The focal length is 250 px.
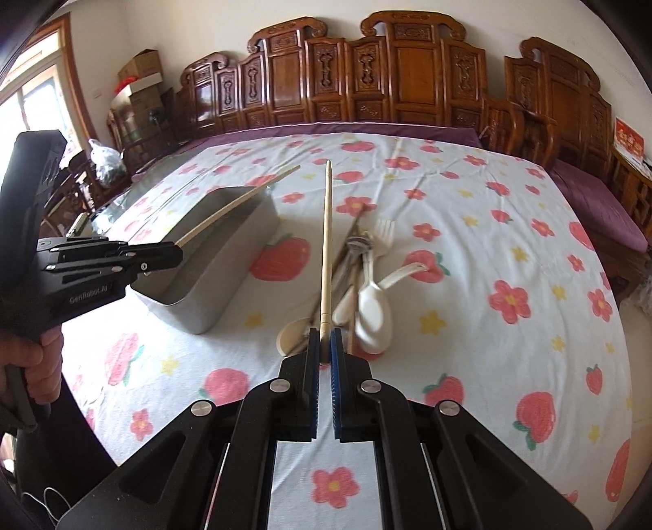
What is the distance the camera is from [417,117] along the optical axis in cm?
97.8

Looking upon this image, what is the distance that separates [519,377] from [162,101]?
8.114ft

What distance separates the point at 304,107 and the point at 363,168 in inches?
40.63

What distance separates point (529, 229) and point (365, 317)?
30.2 centimetres

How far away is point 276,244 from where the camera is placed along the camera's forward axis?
1.055ft

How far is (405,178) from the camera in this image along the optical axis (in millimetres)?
398

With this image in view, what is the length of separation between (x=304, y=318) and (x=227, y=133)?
1619mm

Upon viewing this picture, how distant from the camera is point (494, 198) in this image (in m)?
0.336

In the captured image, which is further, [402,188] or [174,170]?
[174,170]

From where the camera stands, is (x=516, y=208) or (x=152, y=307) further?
(x=516, y=208)

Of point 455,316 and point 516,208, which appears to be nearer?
point 455,316

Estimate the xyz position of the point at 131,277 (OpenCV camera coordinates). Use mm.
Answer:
(-117, 2, 119)

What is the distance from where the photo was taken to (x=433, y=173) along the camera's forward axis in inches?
15.84

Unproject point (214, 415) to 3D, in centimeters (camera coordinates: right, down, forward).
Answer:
(-3.4, 4.3, 6.2)

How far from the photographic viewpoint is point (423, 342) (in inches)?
8.03

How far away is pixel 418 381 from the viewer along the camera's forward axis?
0.594 feet

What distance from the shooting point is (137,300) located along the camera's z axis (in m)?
0.290

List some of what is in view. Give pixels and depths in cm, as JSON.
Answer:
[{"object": "wooden spoon", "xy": [291, 334], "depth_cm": 20.7}, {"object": "floral tablecloth", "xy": [489, 244], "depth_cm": 27.0}, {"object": "tray", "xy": [228, 277], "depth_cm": 25.8}, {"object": "fork", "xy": [383, 232], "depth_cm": 30.8}]
